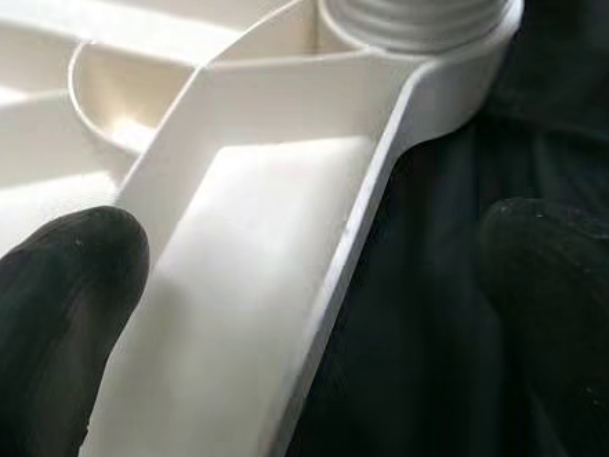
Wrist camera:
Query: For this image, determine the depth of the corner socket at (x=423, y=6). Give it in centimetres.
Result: 14.2cm
